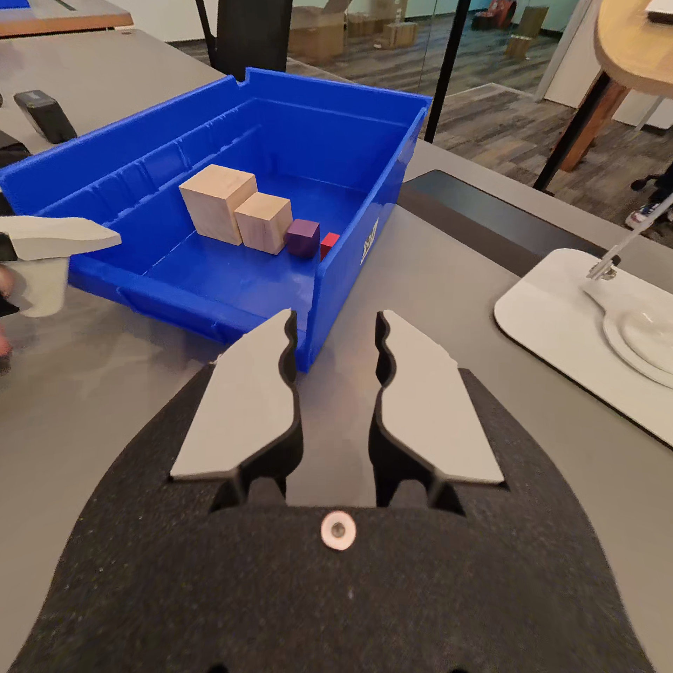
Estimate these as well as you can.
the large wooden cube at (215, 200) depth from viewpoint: 25.6 cm.
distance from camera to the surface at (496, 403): 8.0 cm.
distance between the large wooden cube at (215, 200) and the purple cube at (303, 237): 8.5 cm.
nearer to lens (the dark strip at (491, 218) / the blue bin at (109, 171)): The blue bin.
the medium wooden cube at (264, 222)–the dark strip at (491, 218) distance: 27.2 cm.
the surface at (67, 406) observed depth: 19.2 cm.
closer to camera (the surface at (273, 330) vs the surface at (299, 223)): The surface at (273, 330).
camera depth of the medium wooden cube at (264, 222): 25.7 cm.
